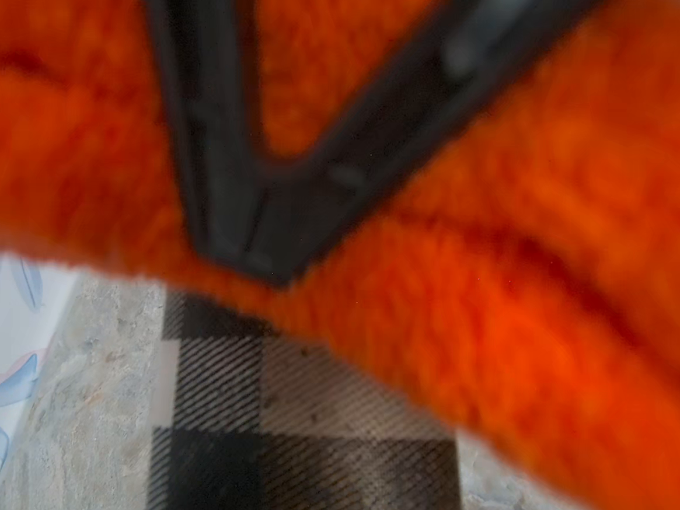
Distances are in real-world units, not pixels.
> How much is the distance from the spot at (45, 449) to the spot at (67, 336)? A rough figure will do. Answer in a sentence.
It comes to 125mm.
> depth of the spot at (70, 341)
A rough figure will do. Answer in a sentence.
I'd estimate 444mm.
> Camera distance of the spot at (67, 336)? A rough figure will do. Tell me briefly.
Around 450mm.
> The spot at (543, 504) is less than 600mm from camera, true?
yes
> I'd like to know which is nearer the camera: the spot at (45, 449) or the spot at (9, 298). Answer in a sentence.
I'd say the spot at (45, 449).
